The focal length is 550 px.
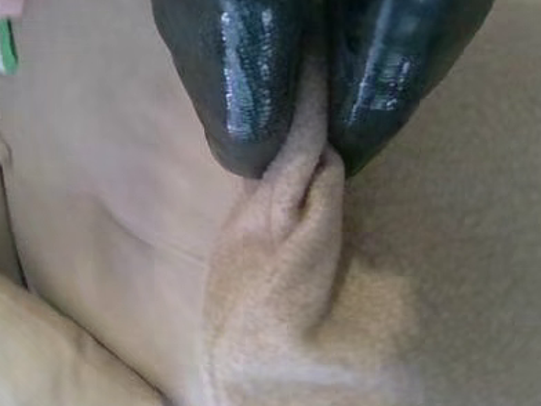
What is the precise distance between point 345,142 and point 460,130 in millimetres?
39

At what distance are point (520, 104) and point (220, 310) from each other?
70 millimetres

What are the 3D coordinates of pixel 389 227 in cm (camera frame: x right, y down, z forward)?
(2.0, 0.4, 9.5)

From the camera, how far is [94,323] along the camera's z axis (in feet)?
1.960

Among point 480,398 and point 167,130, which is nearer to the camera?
point 480,398

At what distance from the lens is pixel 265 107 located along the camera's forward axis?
69 millimetres

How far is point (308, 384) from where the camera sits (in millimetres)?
89

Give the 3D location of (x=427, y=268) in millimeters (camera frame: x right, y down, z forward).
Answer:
(27, 11, 96)

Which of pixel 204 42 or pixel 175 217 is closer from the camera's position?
pixel 204 42

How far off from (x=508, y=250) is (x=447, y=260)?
0.041 ft

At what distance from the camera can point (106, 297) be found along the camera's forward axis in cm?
55.6

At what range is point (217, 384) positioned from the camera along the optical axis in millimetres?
92

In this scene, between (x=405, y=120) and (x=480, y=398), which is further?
(x=480, y=398)

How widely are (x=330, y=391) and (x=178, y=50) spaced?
5.8 cm

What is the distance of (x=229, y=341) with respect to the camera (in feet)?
0.287

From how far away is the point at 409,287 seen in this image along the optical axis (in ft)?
0.309

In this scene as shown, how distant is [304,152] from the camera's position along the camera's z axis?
0.250 ft

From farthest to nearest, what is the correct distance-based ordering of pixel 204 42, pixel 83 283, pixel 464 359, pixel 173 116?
pixel 83 283
pixel 173 116
pixel 464 359
pixel 204 42

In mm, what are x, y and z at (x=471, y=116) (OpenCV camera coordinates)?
(38, -16, 107)

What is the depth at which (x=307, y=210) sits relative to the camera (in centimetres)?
7.9

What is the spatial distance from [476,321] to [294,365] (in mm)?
33

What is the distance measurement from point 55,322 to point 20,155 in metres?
0.231

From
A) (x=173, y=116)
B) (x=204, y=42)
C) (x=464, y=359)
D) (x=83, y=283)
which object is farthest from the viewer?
(x=83, y=283)
